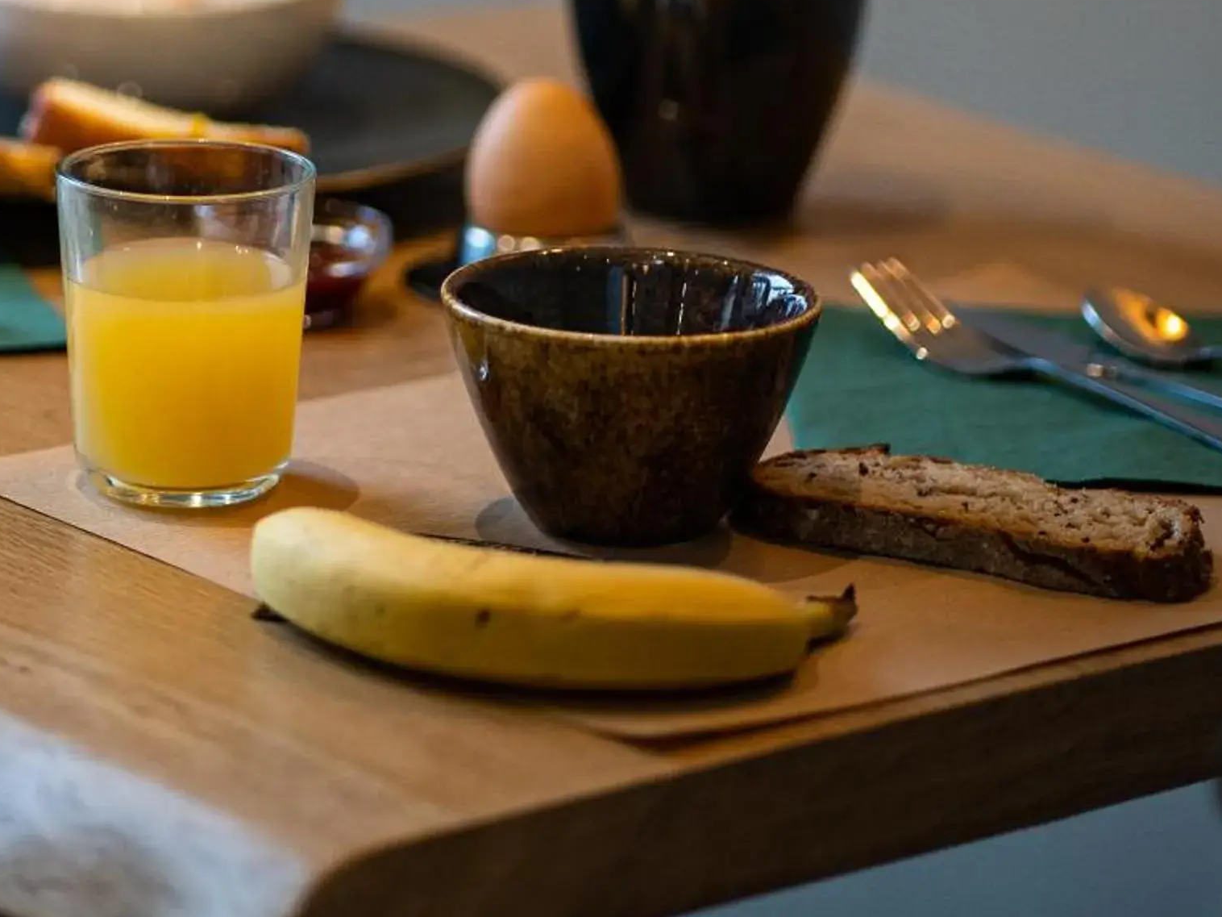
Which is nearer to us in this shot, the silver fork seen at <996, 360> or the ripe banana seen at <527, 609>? ripe banana
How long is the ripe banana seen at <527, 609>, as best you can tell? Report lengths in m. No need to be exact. 0.16
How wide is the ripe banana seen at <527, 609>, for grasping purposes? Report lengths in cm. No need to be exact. 3
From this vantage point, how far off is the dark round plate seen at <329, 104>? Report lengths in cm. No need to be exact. 160
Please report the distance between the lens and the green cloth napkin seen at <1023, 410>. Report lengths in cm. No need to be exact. 128
